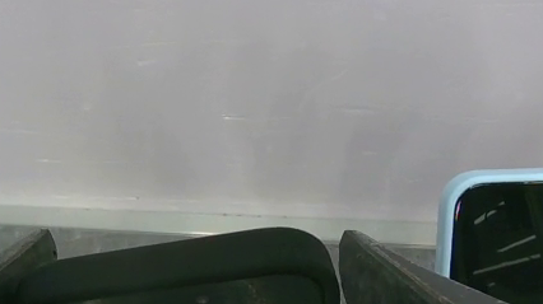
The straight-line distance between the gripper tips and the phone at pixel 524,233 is 144 mm.
